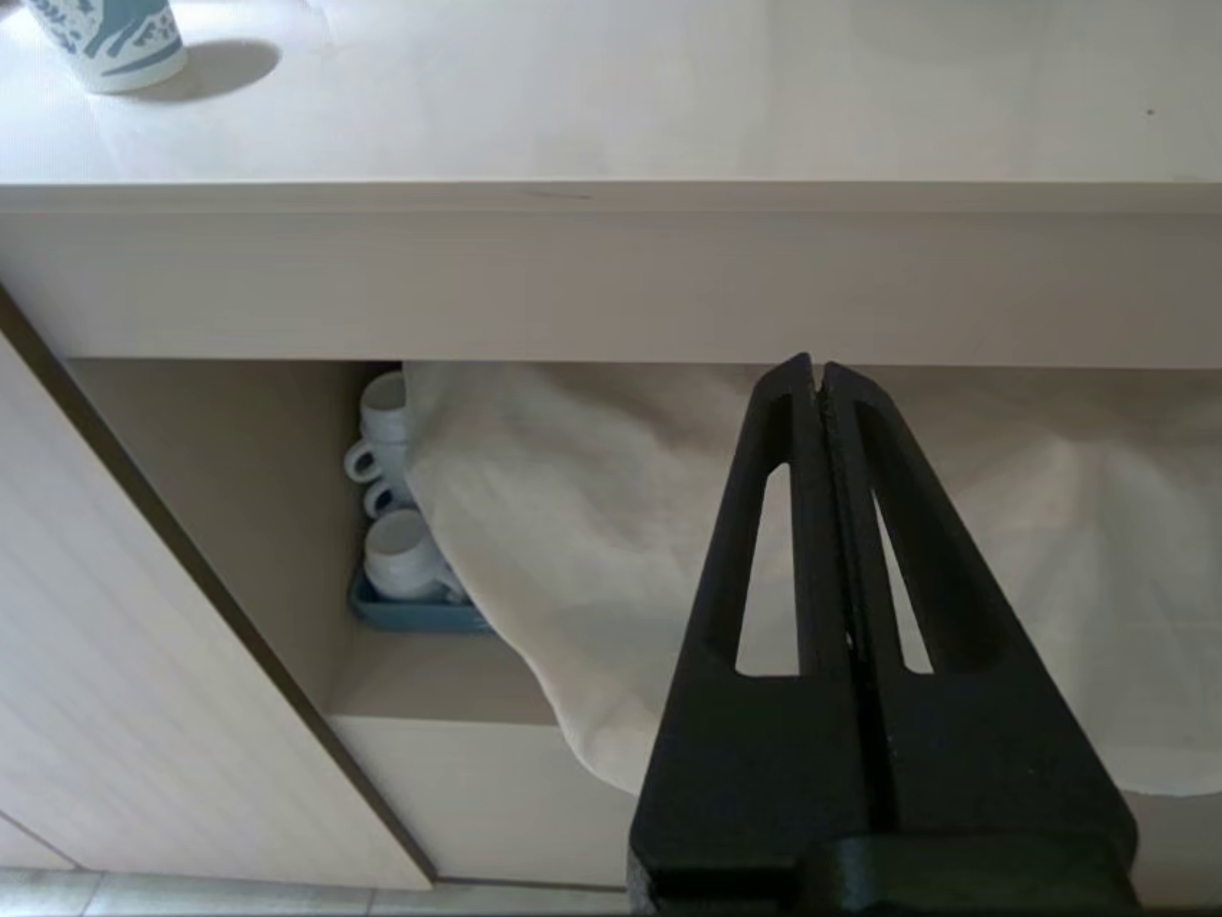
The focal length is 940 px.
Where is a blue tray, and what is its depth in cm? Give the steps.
Location: (399, 616)
Edge pixels: (348, 591), (471, 633)
Size in pixels = √((471 − 348)² + (633 − 591)²) = 130 px
Physical size ≈ 11.1 cm
Depth = focal length × physical size ÷ size in pixels = 940 × 11.1 ÷ 130 = 80.3 cm
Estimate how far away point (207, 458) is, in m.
0.615
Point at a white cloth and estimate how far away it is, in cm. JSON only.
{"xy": [1134, 482], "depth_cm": 65.3}
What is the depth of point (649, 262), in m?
0.415
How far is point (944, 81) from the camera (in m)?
0.438
